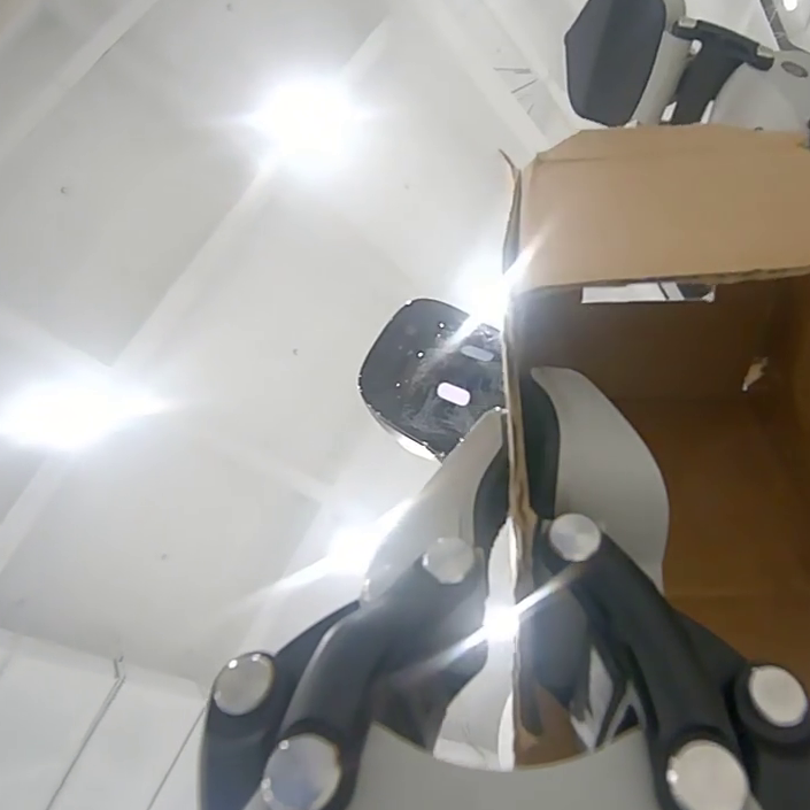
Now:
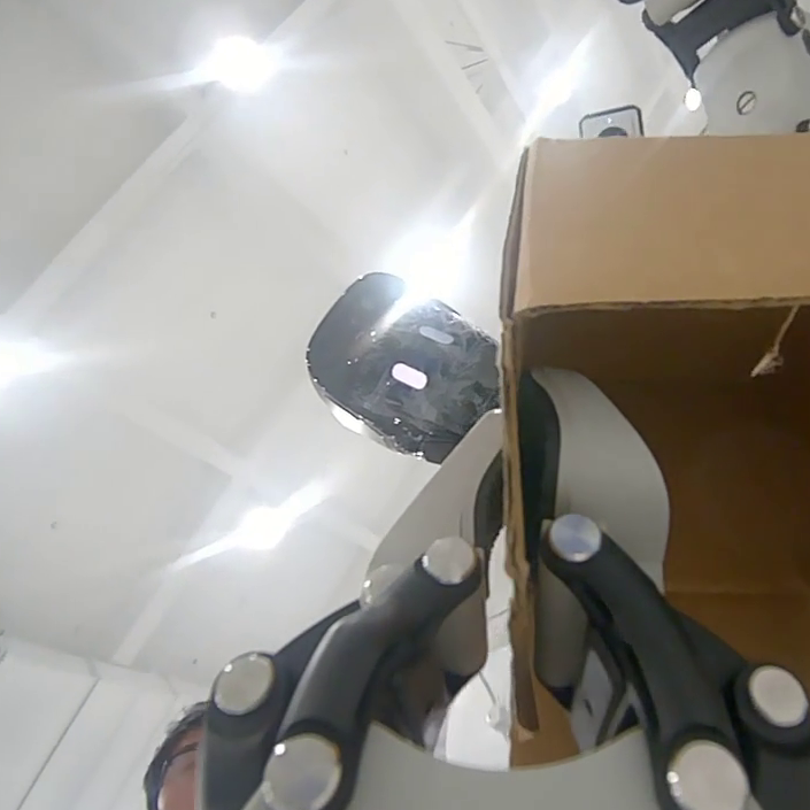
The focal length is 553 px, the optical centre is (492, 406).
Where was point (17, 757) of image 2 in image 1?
[137, 776]
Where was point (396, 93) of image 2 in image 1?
[451, 123]
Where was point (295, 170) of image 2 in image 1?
[361, 208]
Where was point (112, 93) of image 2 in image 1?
[192, 156]
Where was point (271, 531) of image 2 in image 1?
[359, 554]
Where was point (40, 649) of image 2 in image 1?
[155, 672]
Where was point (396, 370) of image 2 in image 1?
[441, 389]
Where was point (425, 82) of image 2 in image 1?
[478, 109]
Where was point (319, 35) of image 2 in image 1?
[376, 77]
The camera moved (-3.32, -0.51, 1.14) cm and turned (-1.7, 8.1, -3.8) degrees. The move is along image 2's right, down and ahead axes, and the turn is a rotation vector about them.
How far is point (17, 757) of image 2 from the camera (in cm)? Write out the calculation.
Match in image 1: (137, 776)
Lens distortion: too large to triangulate
Depth ~ 386.0 cm
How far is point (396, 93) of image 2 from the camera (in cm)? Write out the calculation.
Match in image 1: (451, 123)
Lens distortion: small
Without the rotation = (451, 123) rotated by (1.7, -8.1, 3.8) degrees = (390, 92)
Parallax in x = 390 - 396 = -6 px, too small to triangulate
Depth ~ 387.5 cm
